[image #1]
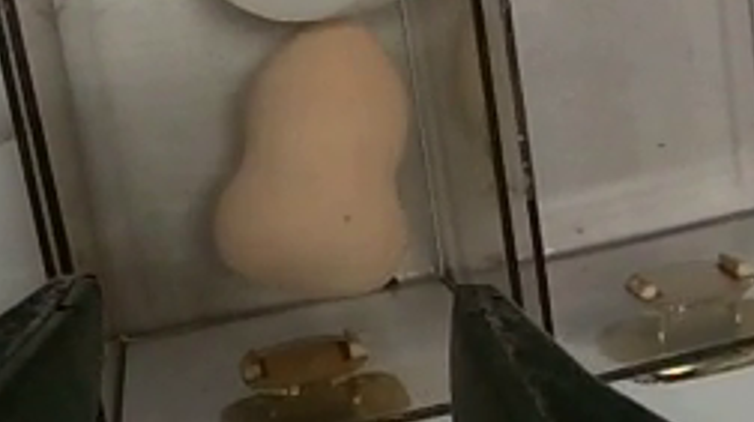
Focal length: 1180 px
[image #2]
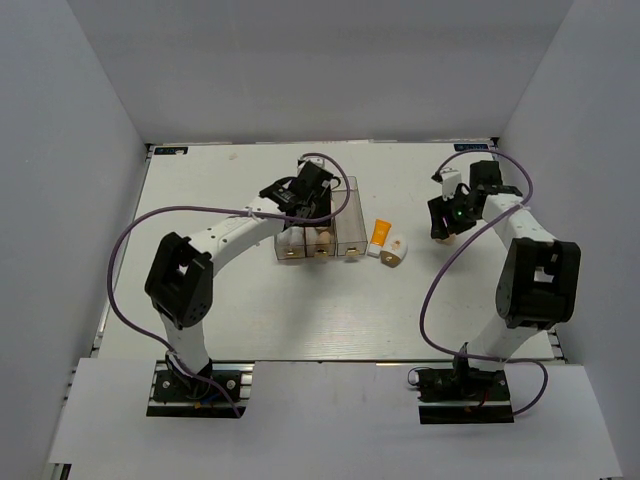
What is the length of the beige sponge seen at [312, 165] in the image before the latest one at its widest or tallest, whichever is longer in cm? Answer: 5.4
